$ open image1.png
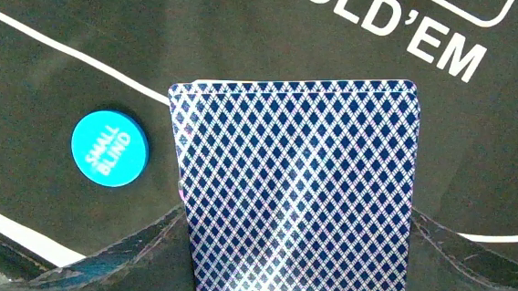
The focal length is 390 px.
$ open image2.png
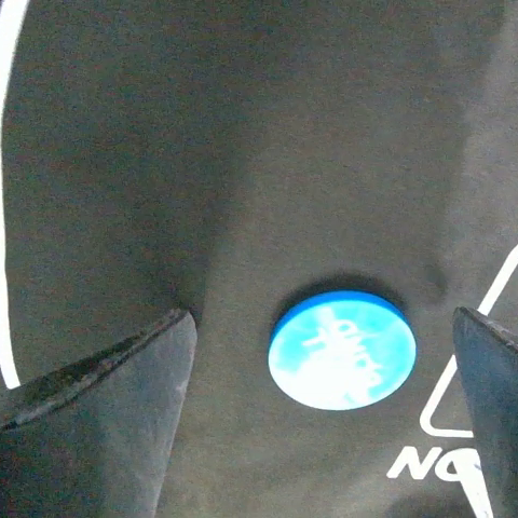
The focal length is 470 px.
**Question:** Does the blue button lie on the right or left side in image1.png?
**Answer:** left

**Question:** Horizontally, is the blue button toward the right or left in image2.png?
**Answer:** right

